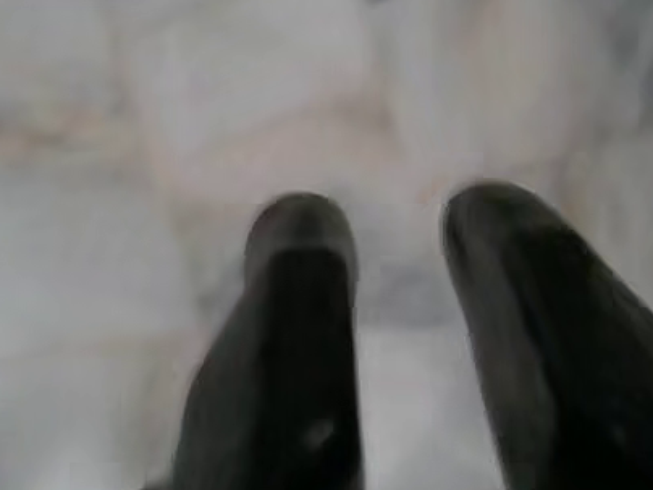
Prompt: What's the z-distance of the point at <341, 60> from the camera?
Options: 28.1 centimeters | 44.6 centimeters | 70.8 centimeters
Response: 70.8 centimeters

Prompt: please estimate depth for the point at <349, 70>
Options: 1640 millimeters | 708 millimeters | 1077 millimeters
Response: 708 millimeters

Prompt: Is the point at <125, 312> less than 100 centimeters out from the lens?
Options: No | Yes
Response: Yes

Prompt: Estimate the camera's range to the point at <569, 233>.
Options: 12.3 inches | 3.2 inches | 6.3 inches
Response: 3.2 inches

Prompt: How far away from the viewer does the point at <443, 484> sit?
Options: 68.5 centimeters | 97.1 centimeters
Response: 68.5 centimeters

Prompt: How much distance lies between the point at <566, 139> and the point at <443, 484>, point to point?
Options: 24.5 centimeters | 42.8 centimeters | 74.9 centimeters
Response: 42.8 centimeters

